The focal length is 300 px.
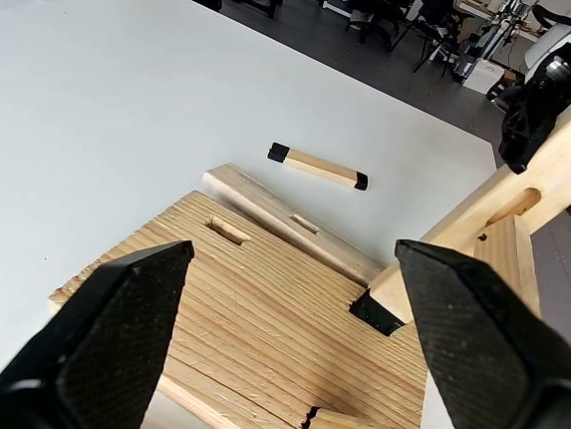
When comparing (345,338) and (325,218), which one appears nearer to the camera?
(345,338)

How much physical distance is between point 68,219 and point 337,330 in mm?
232

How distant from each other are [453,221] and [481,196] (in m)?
0.021

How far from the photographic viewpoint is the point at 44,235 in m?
0.232

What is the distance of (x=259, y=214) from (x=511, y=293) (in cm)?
23.1

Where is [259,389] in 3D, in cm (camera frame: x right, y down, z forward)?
(-1.6, 10.6, 17.8)

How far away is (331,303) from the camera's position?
235 mm

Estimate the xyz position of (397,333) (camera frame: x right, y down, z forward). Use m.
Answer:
(0.088, 0.094, 0.233)

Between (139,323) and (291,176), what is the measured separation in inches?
12.59

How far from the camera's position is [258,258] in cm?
24.4

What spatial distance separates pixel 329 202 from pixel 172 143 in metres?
0.194

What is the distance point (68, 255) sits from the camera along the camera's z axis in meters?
0.227

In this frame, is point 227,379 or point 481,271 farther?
point 227,379

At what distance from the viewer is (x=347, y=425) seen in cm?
15.6

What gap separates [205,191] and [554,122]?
0.272 m

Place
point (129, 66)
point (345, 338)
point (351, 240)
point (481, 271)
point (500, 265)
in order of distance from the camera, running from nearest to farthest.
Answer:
point (481, 271) < point (500, 265) < point (345, 338) < point (351, 240) < point (129, 66)

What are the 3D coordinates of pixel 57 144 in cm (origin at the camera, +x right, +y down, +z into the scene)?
(-22.3, -6.8, 29.9)

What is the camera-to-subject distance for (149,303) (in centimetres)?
7.0

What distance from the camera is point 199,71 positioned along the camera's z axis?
476 millimetres

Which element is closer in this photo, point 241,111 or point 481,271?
point 481,271

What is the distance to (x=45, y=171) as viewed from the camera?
273 mm

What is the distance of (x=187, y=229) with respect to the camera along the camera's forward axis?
0.242 meters

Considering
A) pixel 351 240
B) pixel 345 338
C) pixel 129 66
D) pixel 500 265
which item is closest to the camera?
pixel 500 265
